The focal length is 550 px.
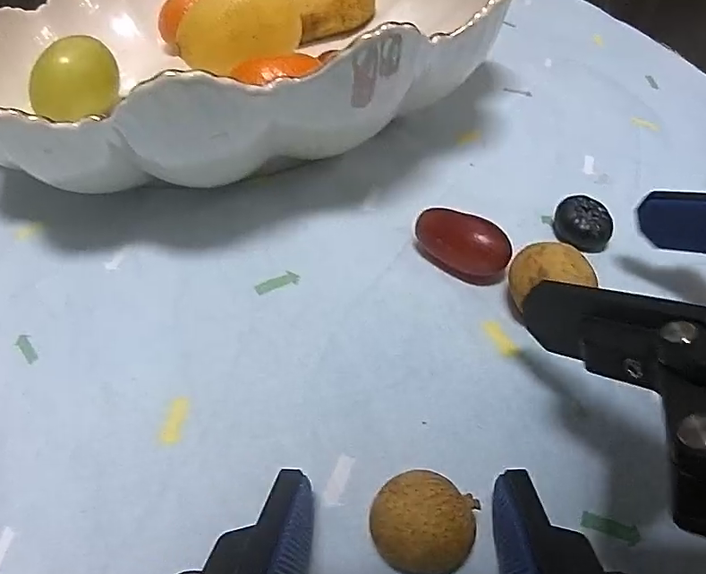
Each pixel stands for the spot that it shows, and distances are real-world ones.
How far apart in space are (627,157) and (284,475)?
20.3 centimetres

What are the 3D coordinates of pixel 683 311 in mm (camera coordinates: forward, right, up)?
(92, 63, -3)

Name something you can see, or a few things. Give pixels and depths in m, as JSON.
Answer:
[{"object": "blue-clothed counter", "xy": [95, 362], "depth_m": 0.157}, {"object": "tan longan", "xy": [422, 521], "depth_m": 0.102}]

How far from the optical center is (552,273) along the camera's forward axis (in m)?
0.147

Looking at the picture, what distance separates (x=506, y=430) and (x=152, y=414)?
9.7 cm

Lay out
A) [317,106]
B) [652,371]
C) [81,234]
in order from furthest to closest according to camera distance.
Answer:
[81,234], [317,106], [652,371]

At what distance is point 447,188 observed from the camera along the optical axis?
0.686 feet

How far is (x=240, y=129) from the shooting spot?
0.527 feet

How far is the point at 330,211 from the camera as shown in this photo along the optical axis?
201 millimetres

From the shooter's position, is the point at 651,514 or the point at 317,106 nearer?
the point at 651,514

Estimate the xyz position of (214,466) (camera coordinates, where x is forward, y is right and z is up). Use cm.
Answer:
(13.2, -3.6, -4.5)

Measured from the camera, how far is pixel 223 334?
0.163 m

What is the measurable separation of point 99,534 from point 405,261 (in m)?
0.125

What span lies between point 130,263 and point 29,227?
64 mm

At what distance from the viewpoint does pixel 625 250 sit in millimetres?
181

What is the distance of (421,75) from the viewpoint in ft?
0.599

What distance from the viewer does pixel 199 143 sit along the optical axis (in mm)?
160

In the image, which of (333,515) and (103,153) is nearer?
(333,515)
